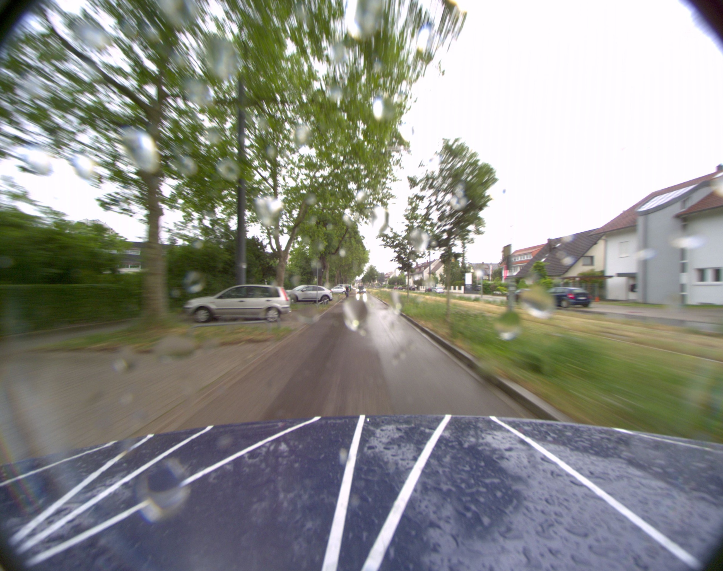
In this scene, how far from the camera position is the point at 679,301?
63.9 feet

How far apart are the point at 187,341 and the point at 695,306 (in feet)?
97.5

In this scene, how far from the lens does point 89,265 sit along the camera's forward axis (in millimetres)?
9932

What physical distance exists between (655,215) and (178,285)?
34.2 m

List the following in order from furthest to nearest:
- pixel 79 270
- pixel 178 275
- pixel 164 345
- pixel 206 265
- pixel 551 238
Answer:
pixel 551 238, pixel 206 265, pixel 178 275, pixel 79 270, pixel 164 345

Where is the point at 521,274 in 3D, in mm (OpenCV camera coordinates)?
(24762, -2195, 39566)

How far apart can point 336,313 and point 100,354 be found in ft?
35.2

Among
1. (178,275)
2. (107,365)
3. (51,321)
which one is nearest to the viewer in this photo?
(107,365)

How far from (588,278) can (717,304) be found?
9012 mm

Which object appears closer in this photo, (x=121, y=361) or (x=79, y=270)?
(x=121, y=361)

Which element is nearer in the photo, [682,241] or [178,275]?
[178,275]

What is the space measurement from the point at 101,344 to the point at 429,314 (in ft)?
33.9

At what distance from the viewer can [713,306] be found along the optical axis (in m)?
16.9

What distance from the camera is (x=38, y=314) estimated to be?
290 inches

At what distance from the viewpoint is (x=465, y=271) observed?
56103 mm

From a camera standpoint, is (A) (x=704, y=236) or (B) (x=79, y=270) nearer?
(B) (x=79, y=270)

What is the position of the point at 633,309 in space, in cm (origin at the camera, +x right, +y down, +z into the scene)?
(1826, 143, 1712)

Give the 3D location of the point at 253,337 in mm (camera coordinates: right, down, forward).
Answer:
(-3202, 1442, 7436)

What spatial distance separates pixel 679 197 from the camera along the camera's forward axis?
19426mm

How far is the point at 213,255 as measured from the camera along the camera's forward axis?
15.4 metres

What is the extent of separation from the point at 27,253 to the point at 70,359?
6.59 metres

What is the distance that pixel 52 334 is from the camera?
7765mm

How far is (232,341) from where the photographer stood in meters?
7.00
